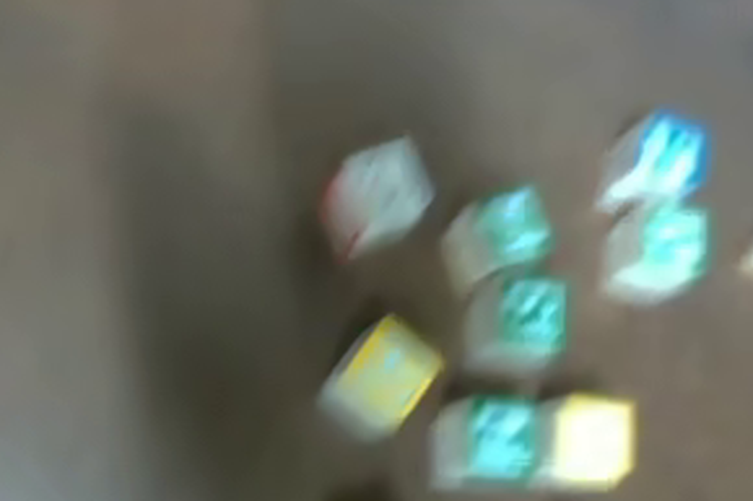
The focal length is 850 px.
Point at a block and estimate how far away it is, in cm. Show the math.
Location: (382, 377)
Opposite edges: (349, 353), (415, 408)
Size in pixels = sqrt((415 - 349)^2 + (408 - 353)^2) = 86 px
Actual size: about 3.4 cm
Depth = focal length * actual size / size in pixels = 850 * 3.4 / 86 = 33.6 cm
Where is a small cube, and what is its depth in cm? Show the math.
Location: (658, 157)
Opposite edges: (643, 120), (660, 202)
Size in pixels = sqrt((660 - 643)^2 + (202 - 120)^2) = 84 px
Actual size: about 3.8 cm
Depth = focal length * actual size / size in pixels = 850 * 3.8 / 84 = 38.5 cm
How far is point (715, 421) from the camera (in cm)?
39.6
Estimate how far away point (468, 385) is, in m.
0.370
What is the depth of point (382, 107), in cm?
39.0
